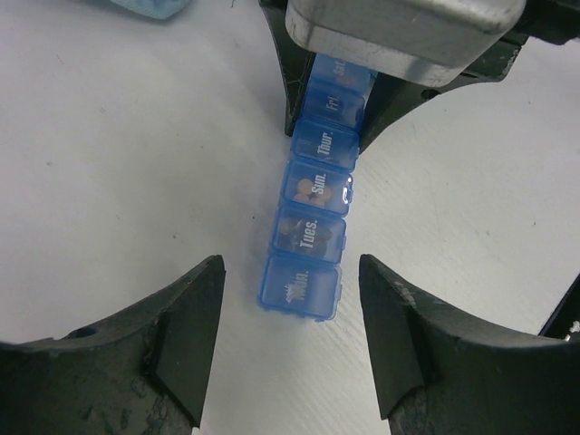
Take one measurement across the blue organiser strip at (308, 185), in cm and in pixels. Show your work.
Actual size ≈ 4.0 cm
Opposite edges: (284, 180), (352, 194)
Size in the image = √((352 − 284)² + (194 − 180)²) = 69 px
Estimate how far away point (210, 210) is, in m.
0.207
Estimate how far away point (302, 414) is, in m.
0.183
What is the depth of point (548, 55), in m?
0.310
